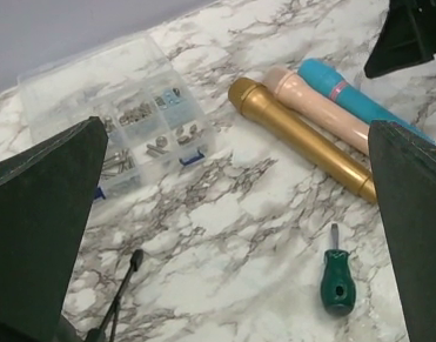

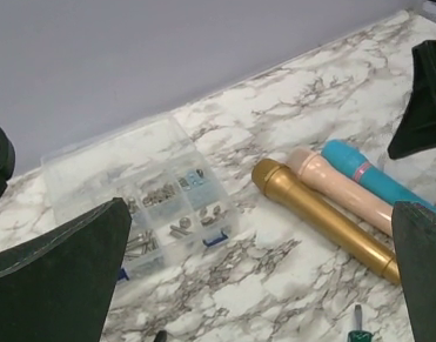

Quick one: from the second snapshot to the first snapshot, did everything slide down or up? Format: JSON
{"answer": "up"}
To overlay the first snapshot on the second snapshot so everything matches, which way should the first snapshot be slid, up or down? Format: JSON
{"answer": "down"}
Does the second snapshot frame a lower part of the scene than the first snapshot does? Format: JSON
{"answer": "no"}
